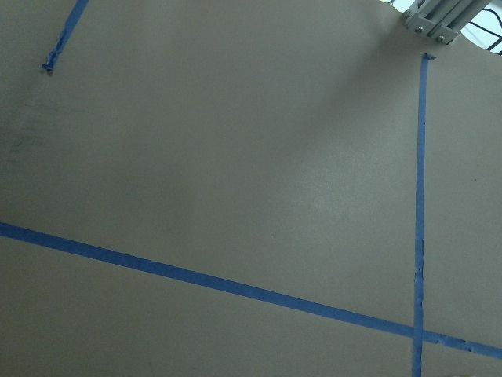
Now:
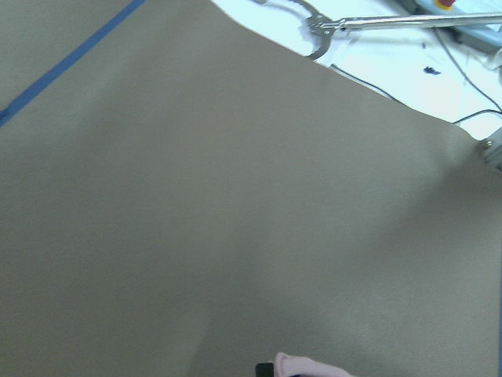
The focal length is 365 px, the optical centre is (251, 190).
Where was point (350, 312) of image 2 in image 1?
[324, 135]
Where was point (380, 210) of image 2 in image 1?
[337, 71]
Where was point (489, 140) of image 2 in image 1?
[408, 11]
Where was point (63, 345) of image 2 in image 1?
[162, 170]
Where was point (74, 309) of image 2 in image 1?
[160, 150]
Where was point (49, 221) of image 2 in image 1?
[126, 102]
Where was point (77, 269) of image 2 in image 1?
[154, 129]
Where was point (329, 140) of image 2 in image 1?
[296, 25]
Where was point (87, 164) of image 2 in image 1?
[135, 62]
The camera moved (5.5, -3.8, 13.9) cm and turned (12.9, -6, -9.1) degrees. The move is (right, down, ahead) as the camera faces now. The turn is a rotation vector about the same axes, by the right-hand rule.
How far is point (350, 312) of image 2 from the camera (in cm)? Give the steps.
Same point in image 1: (324, 135)
Lens distortion: small
With the camera's turn undone = (324, 135) rotated by (-12.9, 6, 9.1) degrees = (366, 233)
Parallax in y = 233 - 312 = -79 px
Pixels from centre = 233 - 190 = 43 px
Depth = (focal length * move down - pixels from centre * move ahead) / parallax = (365 * (-3.8) - 43 * 13.9) / (-79) = (-1387 - 597.7) / (-79) = -1984.7 / (-79) = 25.1 cm
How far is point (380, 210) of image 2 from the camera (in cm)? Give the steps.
Same point in image 1: (337, 71)
Lens distortion: small
With the camera's turn undone = (337, 71) rotated by (-12.9, 6, 9.1) degrees = (385, 172)
Parallax in y = 172 - 210 = -38 px
Pixels from centre = 172 - 190 = -18 px
Depth = (focal length * move down - pixels from centre * move ahead) / parallax = (365 * (-3.8) - (-18) * 13.9) / (-38) = (-1387 - (-250.2)) / (-38) = -1136.8 / (-38) = 29.9 cm
